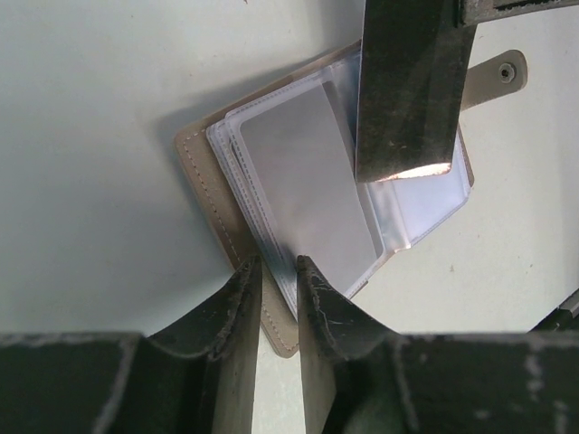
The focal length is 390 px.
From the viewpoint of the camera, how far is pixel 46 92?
0.358 ft

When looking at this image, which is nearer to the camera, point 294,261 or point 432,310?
point 294,261

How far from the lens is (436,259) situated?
23.3 cm

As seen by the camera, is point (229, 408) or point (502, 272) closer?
point (229, 408)

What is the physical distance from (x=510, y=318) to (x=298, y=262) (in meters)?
0.240

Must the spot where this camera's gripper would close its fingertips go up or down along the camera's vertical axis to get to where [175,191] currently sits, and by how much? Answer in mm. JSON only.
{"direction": "up", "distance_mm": 27}

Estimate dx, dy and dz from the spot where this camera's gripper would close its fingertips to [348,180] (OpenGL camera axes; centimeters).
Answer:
(3.1, 3.5, -2.4)

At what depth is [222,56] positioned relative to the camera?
14.1 centimetres

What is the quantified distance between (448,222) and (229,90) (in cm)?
16.0

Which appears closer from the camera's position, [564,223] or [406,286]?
[406,286]

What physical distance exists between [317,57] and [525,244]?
240mm

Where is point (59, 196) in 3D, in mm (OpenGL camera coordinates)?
(-68, 6, -112)

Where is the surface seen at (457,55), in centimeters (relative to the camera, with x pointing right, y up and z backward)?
(7.2, 6.9, -16.6)

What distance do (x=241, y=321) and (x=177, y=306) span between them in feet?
0.191

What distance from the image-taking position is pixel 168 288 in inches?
5.28

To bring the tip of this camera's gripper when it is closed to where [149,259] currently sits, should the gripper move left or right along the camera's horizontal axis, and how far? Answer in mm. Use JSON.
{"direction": "left", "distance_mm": 42}

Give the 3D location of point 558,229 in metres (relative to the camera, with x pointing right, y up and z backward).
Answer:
(0.239, -0.011, -0.347)

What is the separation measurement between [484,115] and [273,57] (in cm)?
16.9

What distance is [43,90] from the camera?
0.109 metres

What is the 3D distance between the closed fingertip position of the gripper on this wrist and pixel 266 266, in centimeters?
0.7

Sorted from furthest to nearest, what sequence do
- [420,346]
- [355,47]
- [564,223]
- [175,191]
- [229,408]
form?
[564,223]
[355,47]
[175,191]
[229,408]
[420,346]

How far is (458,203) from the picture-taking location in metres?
0.220

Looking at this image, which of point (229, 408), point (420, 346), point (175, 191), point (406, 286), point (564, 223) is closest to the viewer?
point (420, 346)

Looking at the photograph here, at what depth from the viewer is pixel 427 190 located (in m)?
0.203

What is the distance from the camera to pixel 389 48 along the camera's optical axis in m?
0.159

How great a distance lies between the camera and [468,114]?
0.246 m

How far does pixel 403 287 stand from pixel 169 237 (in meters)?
0.135
